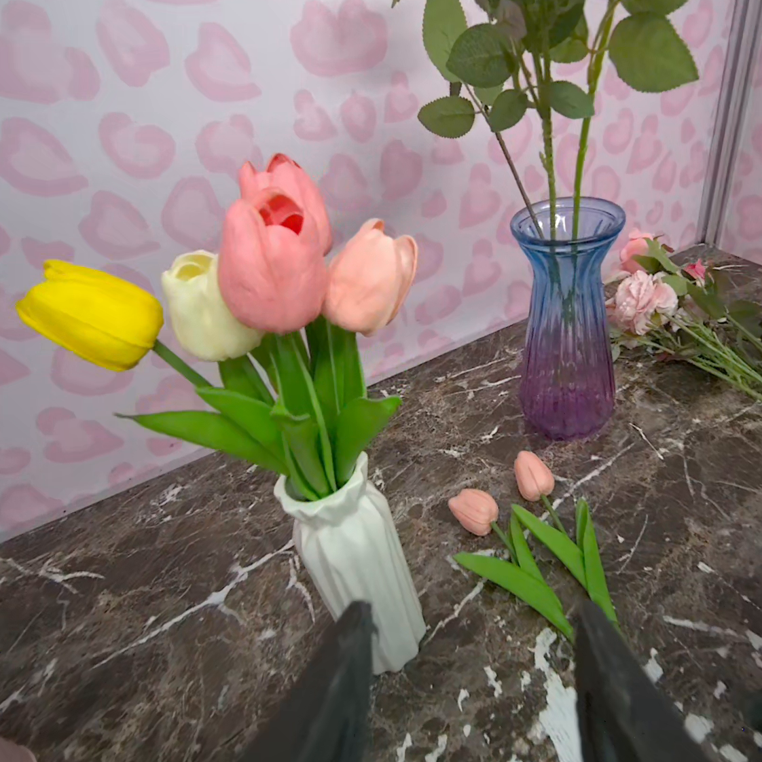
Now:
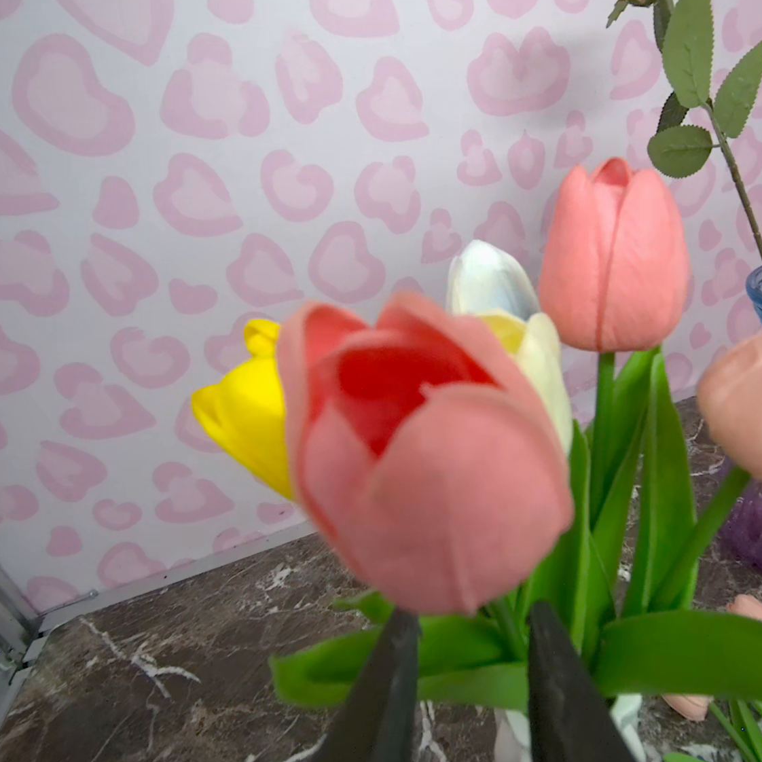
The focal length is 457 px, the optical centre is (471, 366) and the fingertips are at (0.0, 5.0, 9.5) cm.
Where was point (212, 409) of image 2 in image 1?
[27, 313]
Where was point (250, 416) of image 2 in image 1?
[55, 316]
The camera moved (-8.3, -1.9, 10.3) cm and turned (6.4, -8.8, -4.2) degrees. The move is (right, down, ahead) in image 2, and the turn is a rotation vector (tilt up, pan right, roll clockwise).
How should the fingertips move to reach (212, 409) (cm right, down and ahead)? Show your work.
In image 1: (27, 313)
Lens distortion: small, but non-square pixels can throw off triangulation
Depth by eye ~ 9.1 cm
Right of the camera = (x - centre x) * depth / focal length = (212 - 471) * 9.1 / 457 = -5.2 cm
Down from the camera = (y - centre y) * depth / focal length = (409 - 366) * 9.1 / 457 = 0.9 cm
From the fingertips = (right, down, depth) - fingertips = (-5.2, 0.9, 9.1) - (0.0, 5.0, 9.5) = (-5.2, -4.1, -0.4) cm
Would closing now pinch that exact spot? no
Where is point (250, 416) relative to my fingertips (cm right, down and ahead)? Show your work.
In image 1: (55, 316)
Lens distortion: small
Corrected for the turn = (55, 316) rotated by (-6.4, 8.8, 4.2) degrees = (173, 346)
Parallax in x = 173 - 250 = -77 px
Pixels from centre = 173 - 471 = -298 px
Depth = (focal length * move right - pixels from centre * move ahead) / parallax = (457 * (-8.3) - (-298) * 10.3) / (-77) = (-3793.1 - (-3069.4)) / (-77) = -723.7 / (-77) = 9.4 cm
Right of the camera = (x - centre x) * depth / focal length = (250 - 471) * 9.4 / 457 = -4.5 cm
Down from the camera = (y - centre y) * depth / focal length = (416 - 366) * 9.4 / 457 = 1.0 cm
From the fingertips = (right, down, depth) - fingertips = (-4.5, 1.0, 9.4) - (0.0, 5.0, 9.5) = (-4.5, -4.0, -0.1) cm
Would closing now pinch that exact spot? no
